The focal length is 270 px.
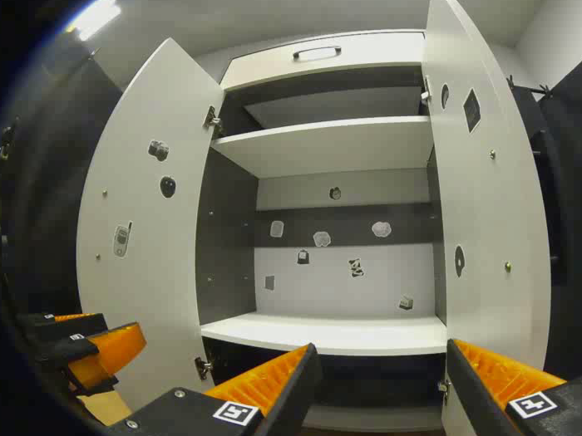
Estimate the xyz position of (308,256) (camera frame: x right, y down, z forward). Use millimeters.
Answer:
(45, 119, 727)

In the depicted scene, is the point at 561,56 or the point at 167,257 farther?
the point at 561,56

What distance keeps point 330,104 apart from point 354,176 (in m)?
0.241

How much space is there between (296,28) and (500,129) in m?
2.379

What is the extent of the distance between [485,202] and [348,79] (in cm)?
47.8

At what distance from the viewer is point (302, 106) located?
0.657 m

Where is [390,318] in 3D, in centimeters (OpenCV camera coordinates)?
(23.0, 28.6, 57.9)

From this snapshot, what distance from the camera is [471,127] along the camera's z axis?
0.660 ft

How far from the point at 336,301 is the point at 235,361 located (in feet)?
1.095

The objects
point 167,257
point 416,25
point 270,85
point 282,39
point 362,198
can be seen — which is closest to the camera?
point 167,257

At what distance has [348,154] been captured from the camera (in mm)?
600

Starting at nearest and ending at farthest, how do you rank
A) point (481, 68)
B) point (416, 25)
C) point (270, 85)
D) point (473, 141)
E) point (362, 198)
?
point (481, 68), point (473, 141), point (270, 85), point (362, 198), point (416, 25)

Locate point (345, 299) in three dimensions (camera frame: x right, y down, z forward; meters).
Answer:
(0.136, 0.249, 0.672)

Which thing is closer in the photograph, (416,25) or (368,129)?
(368,129)

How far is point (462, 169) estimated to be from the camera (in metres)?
0.245

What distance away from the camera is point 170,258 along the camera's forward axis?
44.1cm

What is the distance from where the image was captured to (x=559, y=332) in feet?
1.445

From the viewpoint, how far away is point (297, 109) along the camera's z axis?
673mm

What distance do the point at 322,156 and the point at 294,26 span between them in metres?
1.992

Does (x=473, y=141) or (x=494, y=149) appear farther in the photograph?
(x=473, y=141)

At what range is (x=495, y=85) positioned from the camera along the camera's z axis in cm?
13.4

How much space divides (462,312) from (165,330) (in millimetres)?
466

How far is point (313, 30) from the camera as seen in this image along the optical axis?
1.739 metres
